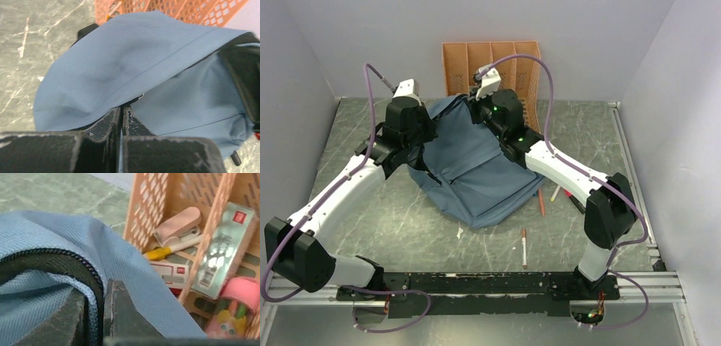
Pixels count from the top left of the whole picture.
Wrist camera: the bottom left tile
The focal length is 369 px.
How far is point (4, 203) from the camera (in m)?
0.578
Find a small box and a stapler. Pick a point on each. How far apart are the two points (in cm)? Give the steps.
Small box: pixel (220, 249), depth ≈ 42.7 cm
Stapler: pixel (177, 225), depth ≈ 49.4 cm
Gap in the image plane ≈ 5.1 cm
Depth gap = 49.4 - 42.7 = 6.7 cm
Straight-line distance = sqrt(gap in the image plane^2 + depth gap^2) = sqrt(5.1^2 + 6.7^2) = 8.4 cm
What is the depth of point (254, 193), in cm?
44.1
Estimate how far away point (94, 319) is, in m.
0.104
